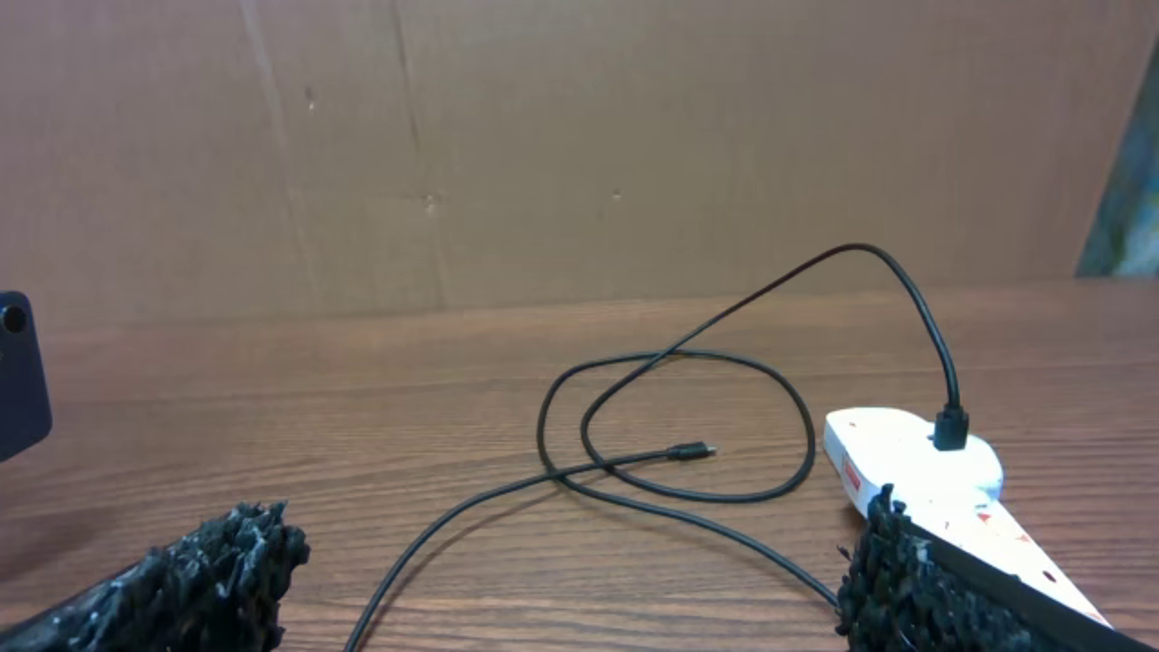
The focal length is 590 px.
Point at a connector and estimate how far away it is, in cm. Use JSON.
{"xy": [685, 451], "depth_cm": 39.0}
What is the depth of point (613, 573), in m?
0.311
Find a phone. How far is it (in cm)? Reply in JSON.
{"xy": [26, 410], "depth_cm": 27.3}
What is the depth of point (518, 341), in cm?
56.6
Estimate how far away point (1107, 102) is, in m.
0.549
